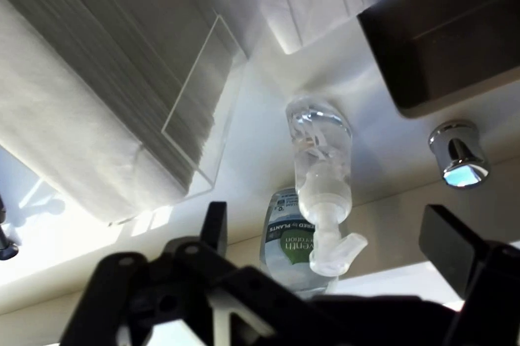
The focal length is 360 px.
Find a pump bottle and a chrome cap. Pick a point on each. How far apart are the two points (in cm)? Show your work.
Pump bottle: pixel (324, 157), depth ≈ 31.6 cm
Chrome cap: pixel (459, 152), depth ≈ 34.3 cm
Difference across the image ≈ 13.2 cm
Depth difference = 34.3 - 31.6 = 2.7 cm
Distance = √(difference across the image² + depth difference²) = √(13.2² + 2.7²) = 13.5 cm
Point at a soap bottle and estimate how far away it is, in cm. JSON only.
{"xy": [289, 246], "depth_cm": 38.6}
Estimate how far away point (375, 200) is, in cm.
44.9
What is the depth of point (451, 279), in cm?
13.6
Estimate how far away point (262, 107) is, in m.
0.380
